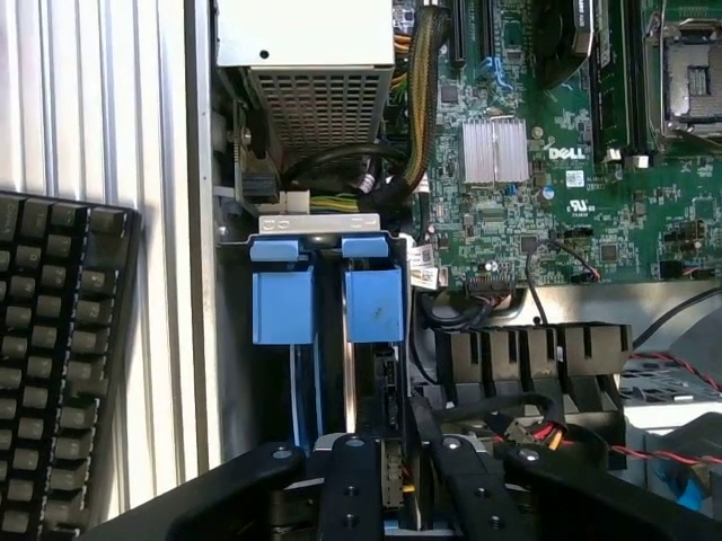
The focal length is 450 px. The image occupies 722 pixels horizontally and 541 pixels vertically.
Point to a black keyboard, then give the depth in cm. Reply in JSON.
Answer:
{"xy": [56, 361], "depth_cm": 28.2}

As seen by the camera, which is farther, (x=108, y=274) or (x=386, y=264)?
(x=108, y=274)

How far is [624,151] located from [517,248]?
0.320ft

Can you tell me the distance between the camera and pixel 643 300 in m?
0.325

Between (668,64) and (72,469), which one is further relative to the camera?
(668,64)

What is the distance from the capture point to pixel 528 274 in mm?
297

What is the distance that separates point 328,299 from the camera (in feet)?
0.643

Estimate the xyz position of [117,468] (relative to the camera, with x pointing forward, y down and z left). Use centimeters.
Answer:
(31.6, 13.9, 17.4)

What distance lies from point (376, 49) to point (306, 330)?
0.343 ft

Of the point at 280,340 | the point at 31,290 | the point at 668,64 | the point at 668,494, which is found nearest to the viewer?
the point at 280,340

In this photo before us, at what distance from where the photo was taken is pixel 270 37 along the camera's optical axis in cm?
15.5

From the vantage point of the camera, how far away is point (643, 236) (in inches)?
12.44

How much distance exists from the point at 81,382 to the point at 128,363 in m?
0.033

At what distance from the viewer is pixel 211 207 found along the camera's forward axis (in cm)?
14.9

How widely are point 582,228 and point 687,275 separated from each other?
8.7 centimetres

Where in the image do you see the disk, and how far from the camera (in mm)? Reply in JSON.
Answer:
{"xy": [372, 306], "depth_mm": 165}

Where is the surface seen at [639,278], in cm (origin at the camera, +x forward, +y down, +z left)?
(31.6, 0.2, -20.0)

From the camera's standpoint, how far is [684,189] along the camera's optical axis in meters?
0.318

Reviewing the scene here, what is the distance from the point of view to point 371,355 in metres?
0.171
